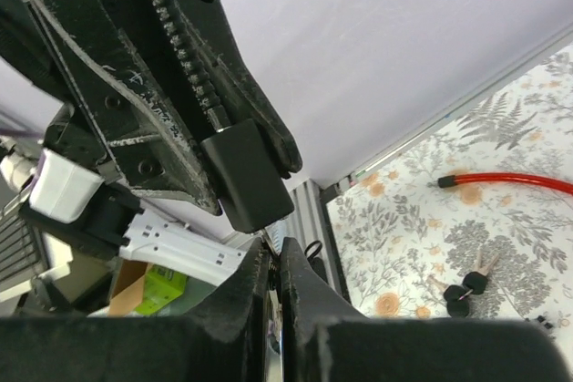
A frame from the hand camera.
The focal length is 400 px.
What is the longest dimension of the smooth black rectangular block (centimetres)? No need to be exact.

3cm.

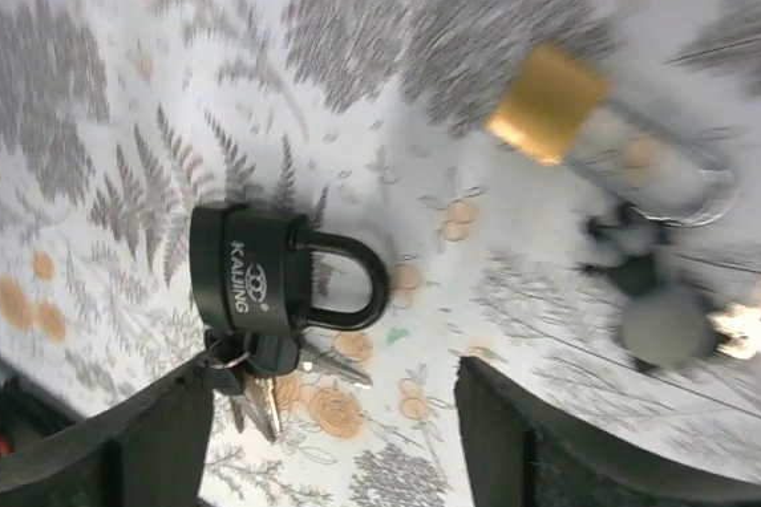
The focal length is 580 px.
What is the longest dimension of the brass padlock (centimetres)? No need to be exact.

8cm.

